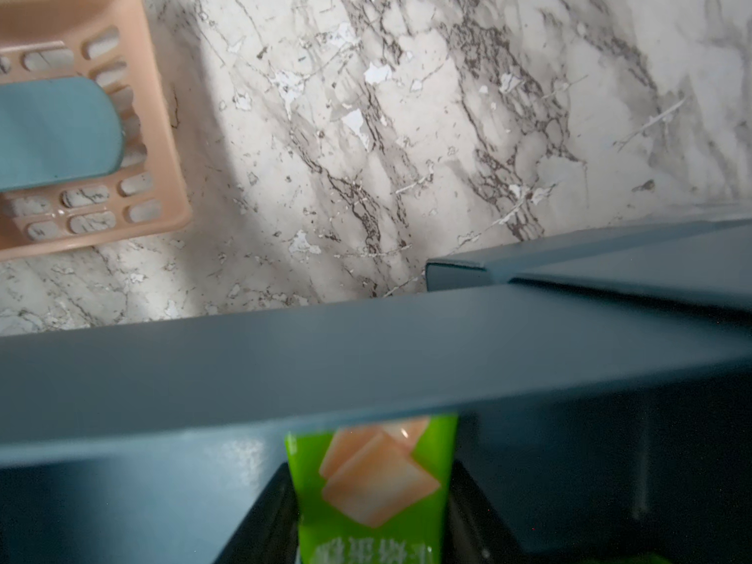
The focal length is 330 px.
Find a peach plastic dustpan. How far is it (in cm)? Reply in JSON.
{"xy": [47, 226], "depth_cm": 14.7}
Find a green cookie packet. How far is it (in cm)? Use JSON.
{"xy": [370, 473], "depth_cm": 7.3}
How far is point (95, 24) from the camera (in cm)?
13.3
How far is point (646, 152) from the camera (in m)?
0.179
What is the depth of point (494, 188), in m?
0.171
